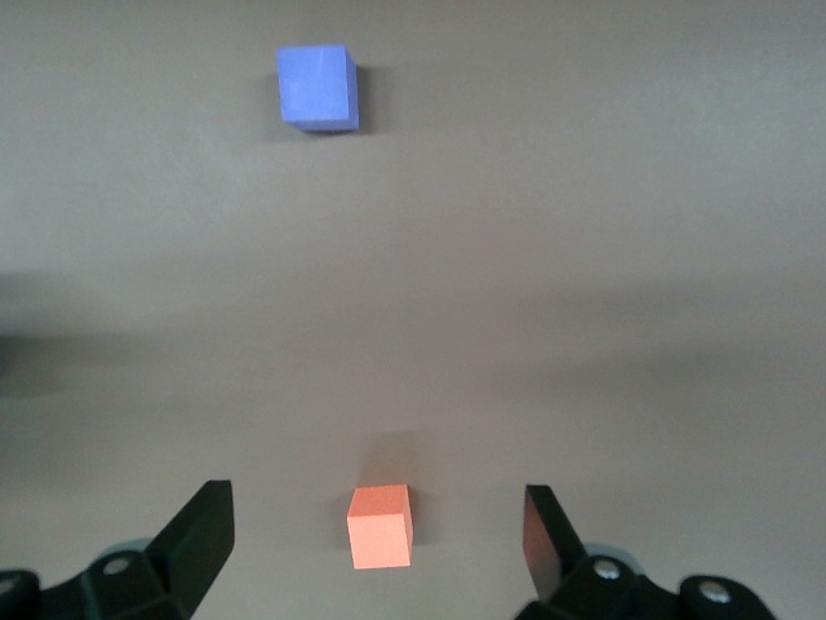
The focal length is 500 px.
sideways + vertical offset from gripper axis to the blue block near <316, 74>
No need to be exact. To line the gripper up with the blue block near <316, 74> in its own frame, it should move 7 centimetres to the left and 23 centimetres up.
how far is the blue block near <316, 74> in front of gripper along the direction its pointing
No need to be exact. That'd be 29 centimetres.
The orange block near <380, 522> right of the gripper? No
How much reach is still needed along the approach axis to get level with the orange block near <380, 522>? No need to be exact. 34 centimetres more.
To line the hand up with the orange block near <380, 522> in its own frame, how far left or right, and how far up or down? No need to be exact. Move the gripper 2 centimetres to the left and 20 centimetres down.
